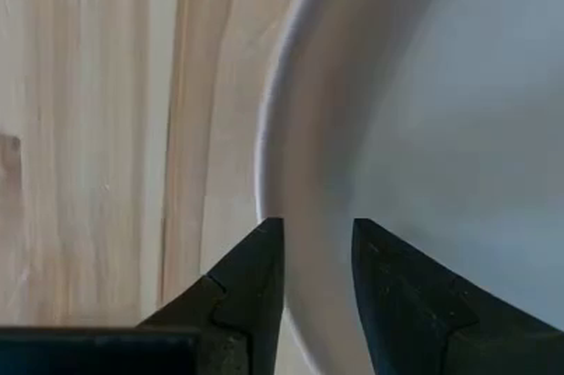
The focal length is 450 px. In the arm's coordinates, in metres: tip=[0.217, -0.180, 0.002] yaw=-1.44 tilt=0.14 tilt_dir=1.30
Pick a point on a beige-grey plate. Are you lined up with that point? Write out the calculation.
Beige-grey plate: pixel (494, 105)
Where the gripper would land: (325, 217)
Gap right in the image: about 0.040 m
Gap up in the image: about 0.031 m
Image right, in the arm's axes = (cos(yaw), sin(yaw)) = (cos(-1.44), sin(-1.44)) = (0.130, -0.991)
Image up, in the arm's axes = (-sin(yaw), cos(yaw)) = (0.991, 0.130)
Move = gap right * image right + gap up * image up = 0.040 * (0.130, -0.991) + 0.031 * (0.991, 0.130) = (0.036, -0.036) m
Target = tip + move = (0.217, -0.180) + (0.036, -0.036) = (0.253, -0.216) m
Distance to move = sqrt(0.036^2 + (-0.036)^2) = 0.051 m
Lined up (within 0.02 m)? 0.051 >= 0.02, so no
